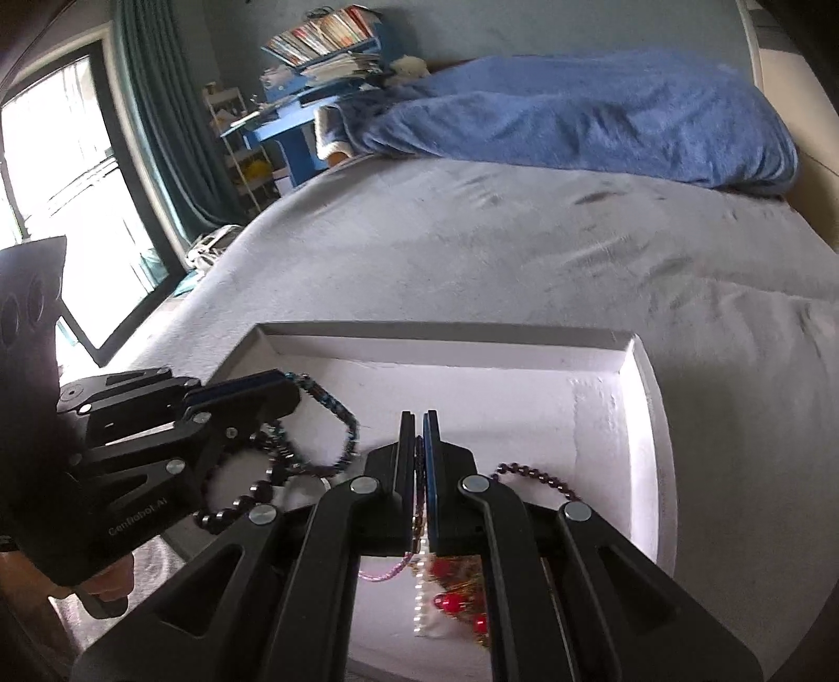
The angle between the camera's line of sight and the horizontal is 42 deg.
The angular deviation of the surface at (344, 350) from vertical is 8 deg.
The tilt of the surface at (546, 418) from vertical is 88 deg.
